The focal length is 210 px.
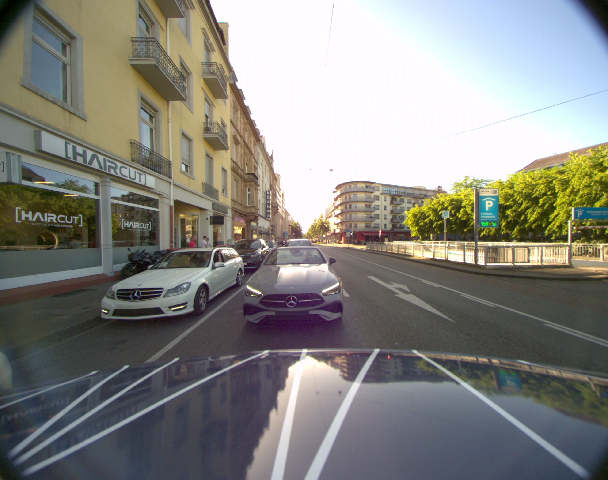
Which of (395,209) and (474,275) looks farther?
(395,209)

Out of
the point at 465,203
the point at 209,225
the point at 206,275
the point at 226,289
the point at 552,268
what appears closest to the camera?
the point at 206,275

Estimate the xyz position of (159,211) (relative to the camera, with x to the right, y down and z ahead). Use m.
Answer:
(-6.93, -1.45, 10.15)

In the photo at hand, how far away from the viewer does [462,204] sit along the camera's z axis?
26693 mm

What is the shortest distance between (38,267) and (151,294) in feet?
14.6

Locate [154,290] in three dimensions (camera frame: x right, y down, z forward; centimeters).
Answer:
(-289, 92, 410)

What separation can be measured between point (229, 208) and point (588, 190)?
81.4 feet

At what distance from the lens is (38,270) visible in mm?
5588

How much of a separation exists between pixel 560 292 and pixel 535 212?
54.3 ft

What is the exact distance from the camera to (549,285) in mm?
7547

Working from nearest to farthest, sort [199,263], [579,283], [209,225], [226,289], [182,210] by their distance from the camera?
[226,289] → [199,263] → [579,283] → [182,210] → [209,225]

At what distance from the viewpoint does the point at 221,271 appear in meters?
5.53

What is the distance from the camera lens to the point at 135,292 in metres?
4.02

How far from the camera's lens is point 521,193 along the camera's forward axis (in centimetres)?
1916

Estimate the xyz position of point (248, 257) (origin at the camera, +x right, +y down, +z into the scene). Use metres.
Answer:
(-2.71, 0.72, 10.14)

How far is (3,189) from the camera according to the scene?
411cm

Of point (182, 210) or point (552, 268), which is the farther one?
point (182, 210)

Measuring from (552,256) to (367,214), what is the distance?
5372 centimetres

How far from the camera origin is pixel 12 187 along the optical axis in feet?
13.9

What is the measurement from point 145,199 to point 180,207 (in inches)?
188

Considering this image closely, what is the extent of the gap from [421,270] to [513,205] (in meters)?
16.5

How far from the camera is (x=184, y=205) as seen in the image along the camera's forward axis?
1405 centimetres

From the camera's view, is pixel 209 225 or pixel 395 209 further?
pixel 395 209
